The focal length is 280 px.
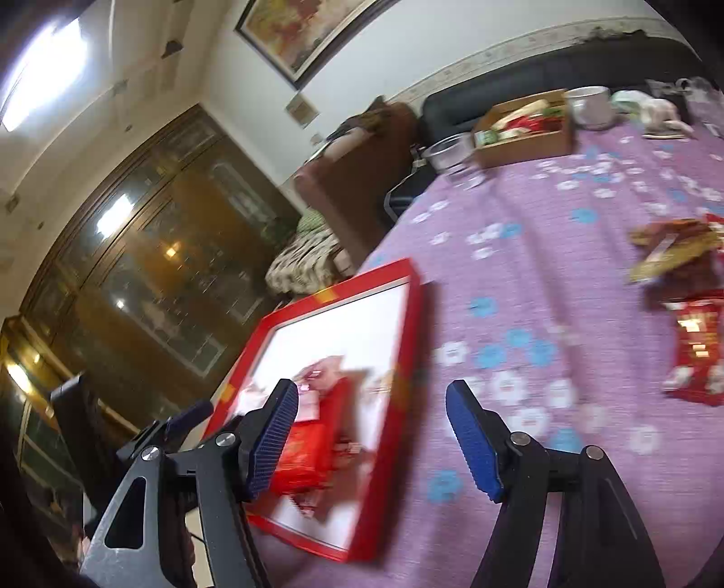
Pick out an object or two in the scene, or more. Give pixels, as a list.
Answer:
- white cup [591, 106]

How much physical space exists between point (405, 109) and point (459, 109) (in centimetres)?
42.2

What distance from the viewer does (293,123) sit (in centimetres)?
208.5

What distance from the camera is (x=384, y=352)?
0.23 metres

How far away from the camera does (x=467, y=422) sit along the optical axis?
8.8cm

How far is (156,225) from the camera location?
2145 millimetres

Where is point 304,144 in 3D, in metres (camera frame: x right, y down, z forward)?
(-0.619, -1.600, 2.277)

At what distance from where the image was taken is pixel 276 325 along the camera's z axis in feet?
1.31

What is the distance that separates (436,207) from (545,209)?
16.7 cm

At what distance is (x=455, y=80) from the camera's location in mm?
1153

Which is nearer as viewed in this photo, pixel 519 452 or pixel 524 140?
pixel 519 452

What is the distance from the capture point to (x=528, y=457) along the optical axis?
62mm

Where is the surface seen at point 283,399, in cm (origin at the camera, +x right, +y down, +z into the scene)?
(-3.3, 3.4, 10.1)

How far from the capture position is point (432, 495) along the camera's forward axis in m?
0.13

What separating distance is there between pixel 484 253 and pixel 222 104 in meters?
3.47

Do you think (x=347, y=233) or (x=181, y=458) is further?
(x=347, y=233)

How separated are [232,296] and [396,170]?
7.197 ft

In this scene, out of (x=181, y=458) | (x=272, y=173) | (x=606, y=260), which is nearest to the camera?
(x=181, y=458)
